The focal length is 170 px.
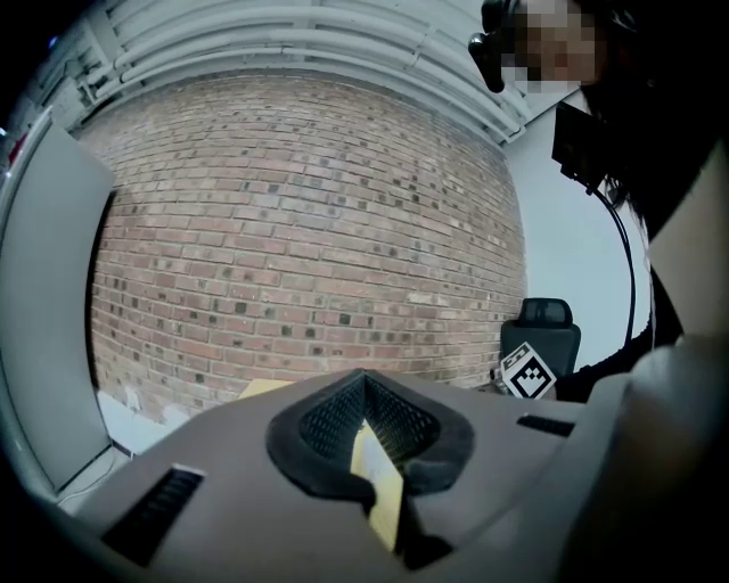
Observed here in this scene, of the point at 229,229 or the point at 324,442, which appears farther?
the point at 229,229

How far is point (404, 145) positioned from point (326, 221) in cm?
66.4

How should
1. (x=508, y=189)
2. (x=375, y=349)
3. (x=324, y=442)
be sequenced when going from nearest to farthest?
(x=324, y=442) < (x=375, y=349) < (x=508, y=189)

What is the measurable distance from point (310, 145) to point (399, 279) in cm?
73.2

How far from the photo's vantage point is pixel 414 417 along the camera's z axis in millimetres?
63

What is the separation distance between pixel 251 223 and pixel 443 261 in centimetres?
84.3

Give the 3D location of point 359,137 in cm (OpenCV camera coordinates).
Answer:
(-1.7, -76.0, 70.0)

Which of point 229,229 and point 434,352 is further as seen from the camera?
point 434,352

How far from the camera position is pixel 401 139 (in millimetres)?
771

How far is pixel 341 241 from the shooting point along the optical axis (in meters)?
0.65

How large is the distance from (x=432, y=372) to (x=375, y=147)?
1.14 m

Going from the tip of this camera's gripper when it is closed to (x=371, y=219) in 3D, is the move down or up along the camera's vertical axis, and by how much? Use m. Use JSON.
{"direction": "up", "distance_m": 0.341}

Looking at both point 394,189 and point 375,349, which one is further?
point 394,189

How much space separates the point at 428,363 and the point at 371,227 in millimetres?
658

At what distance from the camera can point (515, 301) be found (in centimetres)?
94.7

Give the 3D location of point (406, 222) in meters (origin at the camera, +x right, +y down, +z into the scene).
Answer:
(0.194, -0.294, 0.732)

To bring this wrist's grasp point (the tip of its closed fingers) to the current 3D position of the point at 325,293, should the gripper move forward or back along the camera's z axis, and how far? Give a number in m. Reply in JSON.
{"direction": "forward", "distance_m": 0.508}

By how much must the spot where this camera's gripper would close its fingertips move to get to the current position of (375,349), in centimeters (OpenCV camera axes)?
(4.2, 19.0, 54.7)

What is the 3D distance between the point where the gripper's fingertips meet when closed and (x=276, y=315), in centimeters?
55.5

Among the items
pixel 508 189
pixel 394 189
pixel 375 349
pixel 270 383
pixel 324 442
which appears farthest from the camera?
pixel 508 189

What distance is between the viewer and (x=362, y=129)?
71.0cm

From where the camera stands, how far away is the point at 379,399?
0.289 feet

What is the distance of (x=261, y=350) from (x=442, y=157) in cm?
136.1

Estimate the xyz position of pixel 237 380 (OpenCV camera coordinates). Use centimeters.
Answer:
(-46.3, 34.5, 50.6)

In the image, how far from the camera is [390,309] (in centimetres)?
68.4

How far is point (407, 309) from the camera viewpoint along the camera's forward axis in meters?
0.71

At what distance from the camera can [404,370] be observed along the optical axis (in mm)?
687
